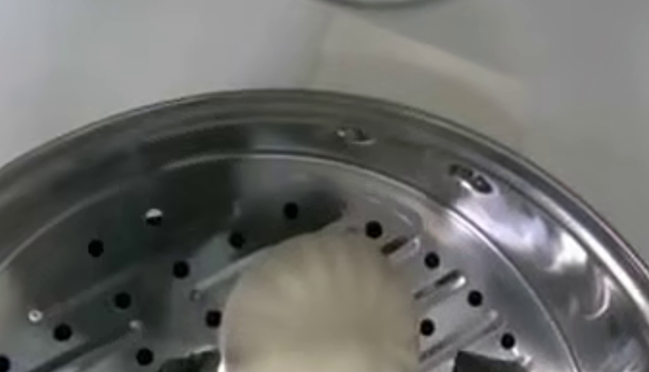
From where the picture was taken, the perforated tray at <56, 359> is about twenty-three centimetres away.
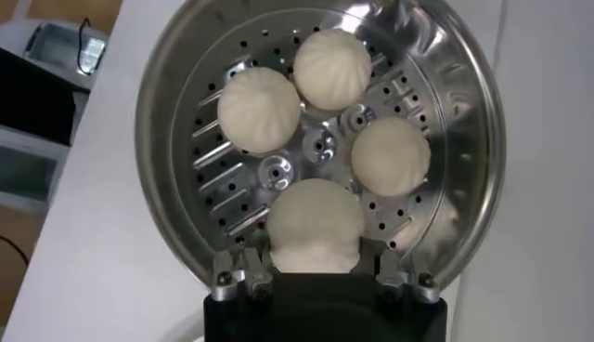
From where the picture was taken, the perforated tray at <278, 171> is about thirty centimetres away.
